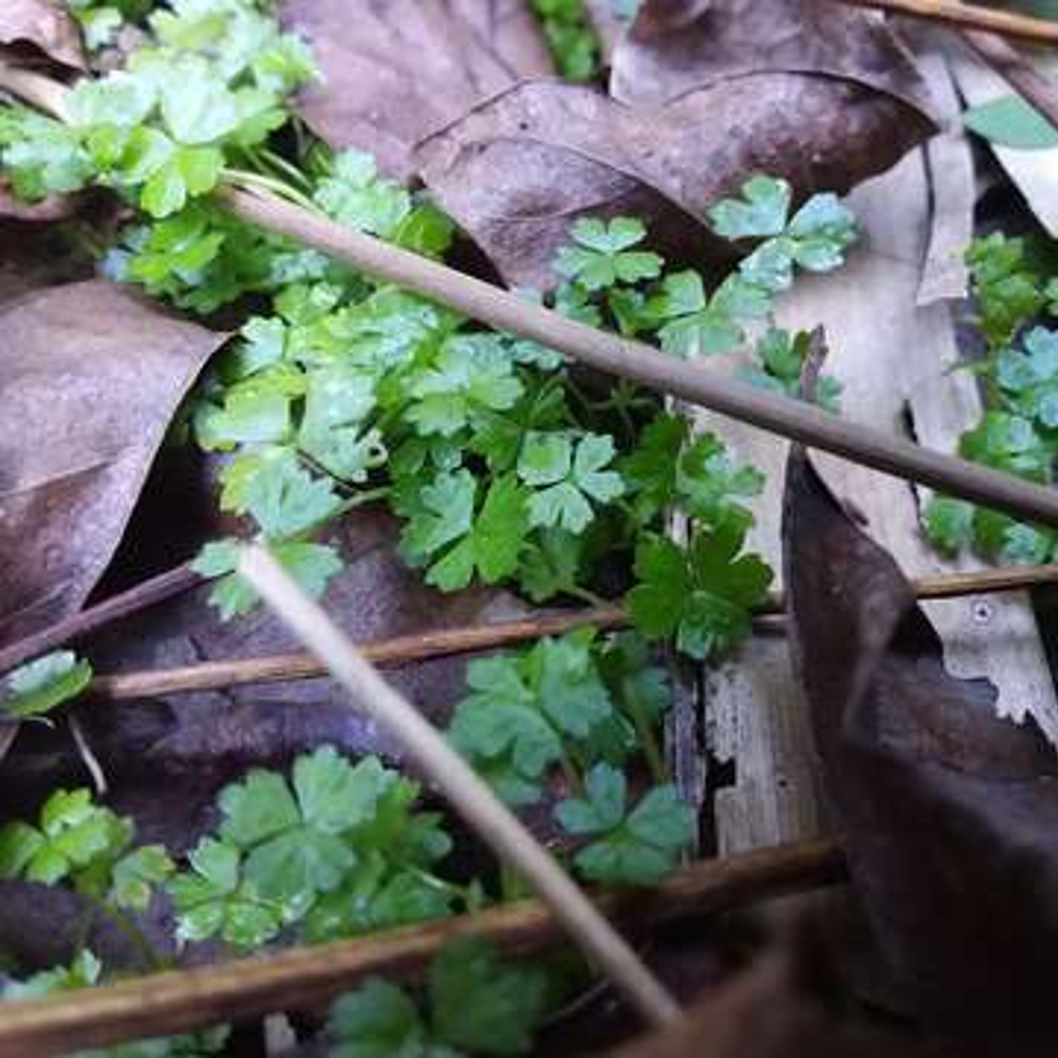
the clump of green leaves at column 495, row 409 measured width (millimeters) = 94
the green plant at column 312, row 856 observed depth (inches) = 10.8
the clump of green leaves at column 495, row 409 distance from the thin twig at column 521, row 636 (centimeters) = 3.7
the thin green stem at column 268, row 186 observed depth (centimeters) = 34.3
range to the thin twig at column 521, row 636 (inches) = 12.1
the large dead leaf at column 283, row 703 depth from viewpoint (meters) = 0.305
